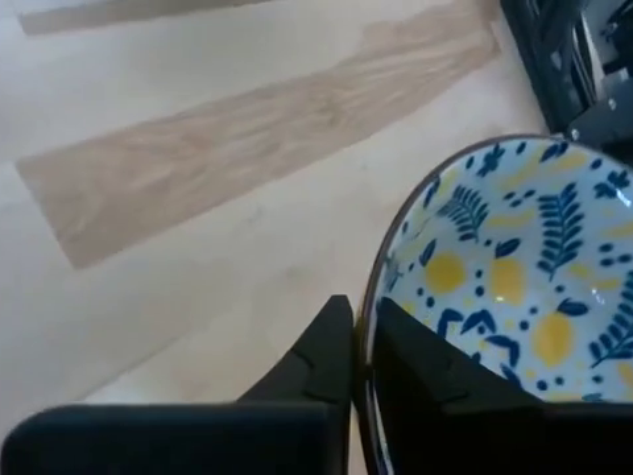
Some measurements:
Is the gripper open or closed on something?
It is closed on the rim of a patterned dish.
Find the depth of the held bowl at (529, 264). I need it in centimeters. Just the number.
14.7
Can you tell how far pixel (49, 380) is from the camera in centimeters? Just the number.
15.3
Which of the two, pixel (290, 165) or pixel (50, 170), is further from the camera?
pixel (290, 165)
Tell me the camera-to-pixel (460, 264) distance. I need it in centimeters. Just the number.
14.5
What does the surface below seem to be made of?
Light wood or wood laminate
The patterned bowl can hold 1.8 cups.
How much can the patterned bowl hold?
It can hold 1.8 cups.
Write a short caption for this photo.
A dark gripper holds a bowl decorated with blue leaves and yellow spots above a pale wooden surface.
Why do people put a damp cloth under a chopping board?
It stops the board from slipping while they cut.
